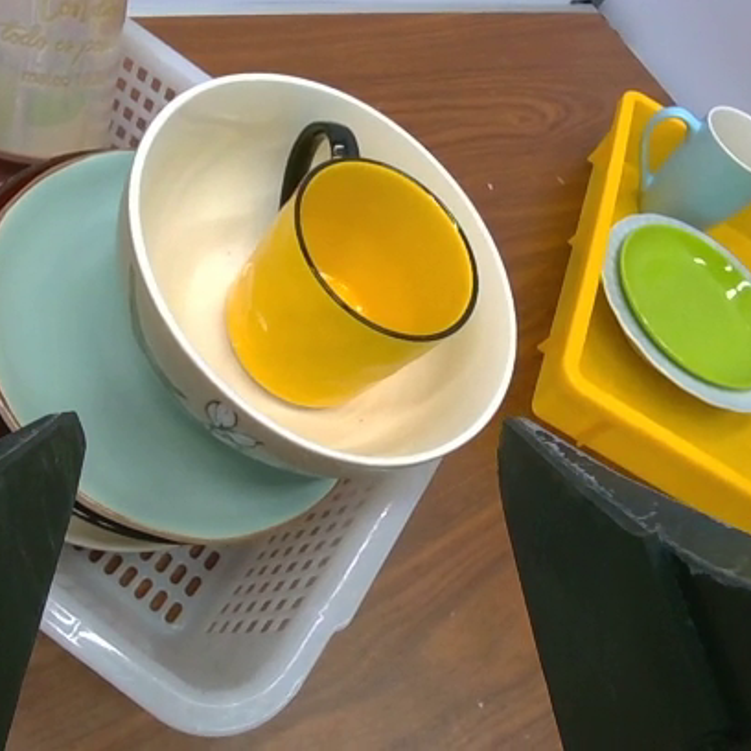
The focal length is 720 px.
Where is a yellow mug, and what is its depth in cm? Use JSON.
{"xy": [361, 273], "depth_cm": 35.7}
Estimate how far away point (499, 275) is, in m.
0.346
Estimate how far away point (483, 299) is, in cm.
34.6
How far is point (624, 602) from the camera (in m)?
0.088
